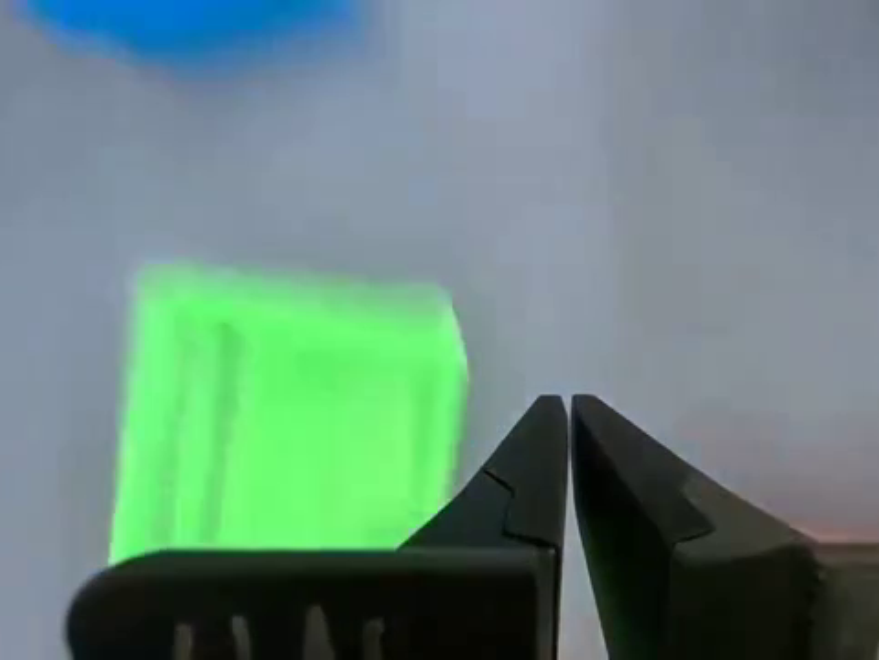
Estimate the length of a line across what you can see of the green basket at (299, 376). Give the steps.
Real span: about 12.2 cm
Edges: (127, 413), (459, 441)
Apparent span = sqrt((459 - 127)^2 + (441 - 413)^2) = 333 px
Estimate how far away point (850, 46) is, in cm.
24.3
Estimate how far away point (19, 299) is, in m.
0.274
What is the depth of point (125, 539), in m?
0.206
